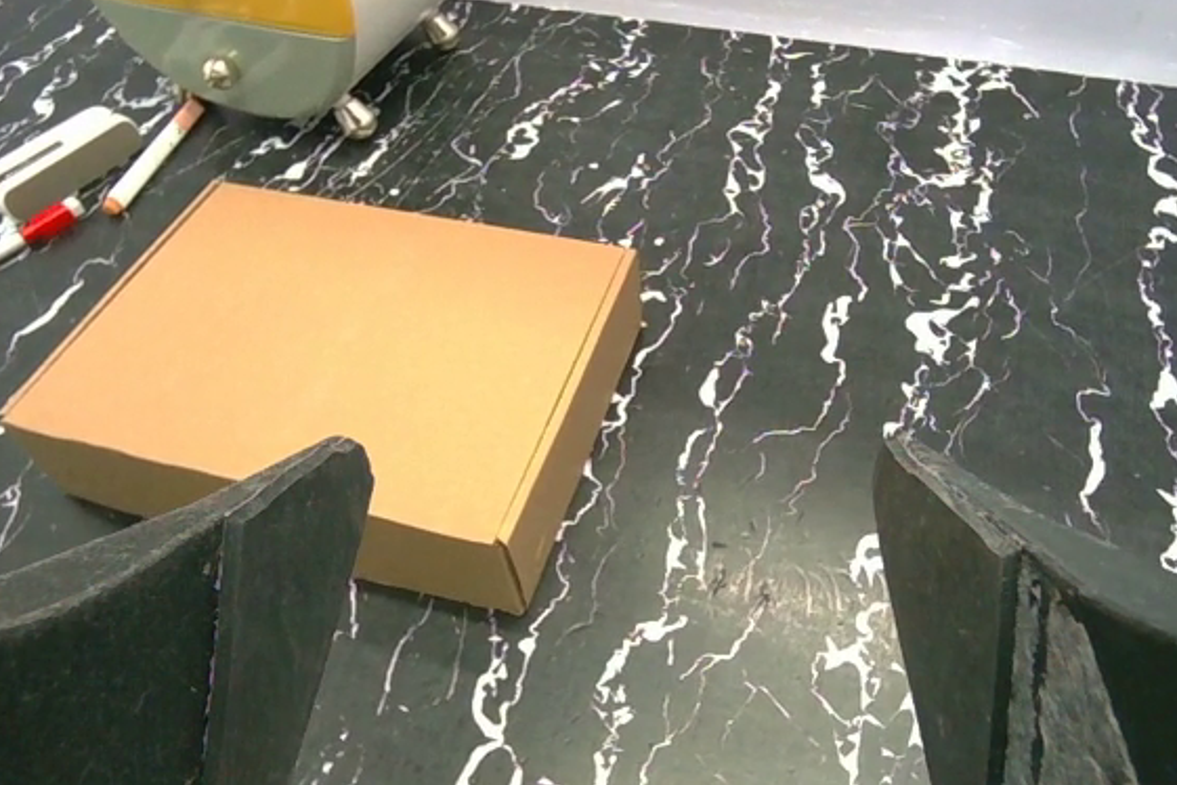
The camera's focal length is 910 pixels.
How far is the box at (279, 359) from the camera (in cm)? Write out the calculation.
Actual size ≈ 26.7 cm
Opposite edges: (90, 312), (595, 439)
Size in pixels = sqrt((595 - 90)^2 + (439 - 312)^2) = 521 px
Distance from the camera = focal length * actual size / size in pixels = 910 * 26.7 / 521 = 46.6 cm
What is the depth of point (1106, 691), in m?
0.07
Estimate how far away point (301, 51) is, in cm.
58.5
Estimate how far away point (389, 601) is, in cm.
41.9
